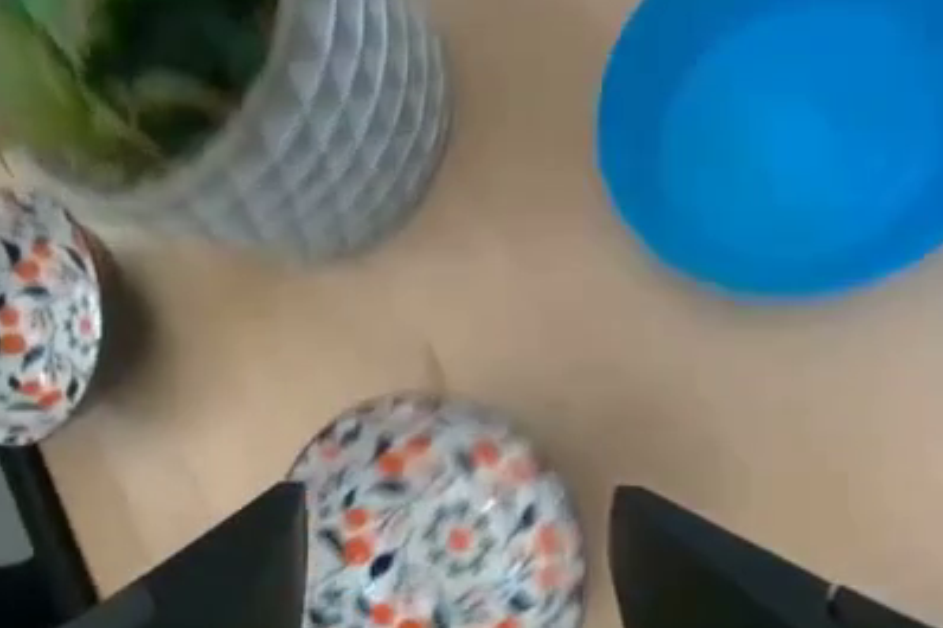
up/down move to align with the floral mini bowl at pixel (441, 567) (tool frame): 124 mm down.
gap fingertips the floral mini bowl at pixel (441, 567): 225 mm.
